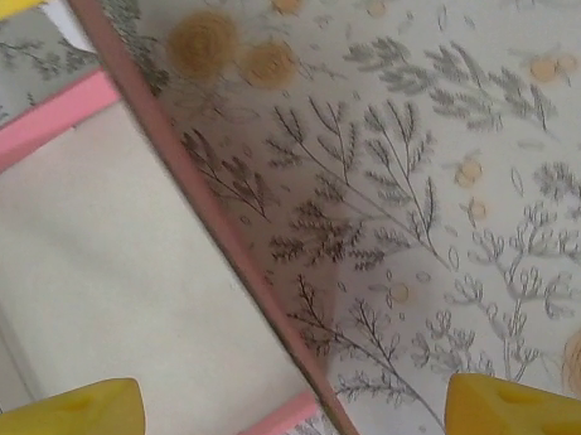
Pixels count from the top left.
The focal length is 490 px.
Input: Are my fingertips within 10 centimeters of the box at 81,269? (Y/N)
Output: N
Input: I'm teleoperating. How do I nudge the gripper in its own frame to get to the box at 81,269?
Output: left: 11.7 centimeters, down: 7.5 centimeters, forward: 16.9 centimeters
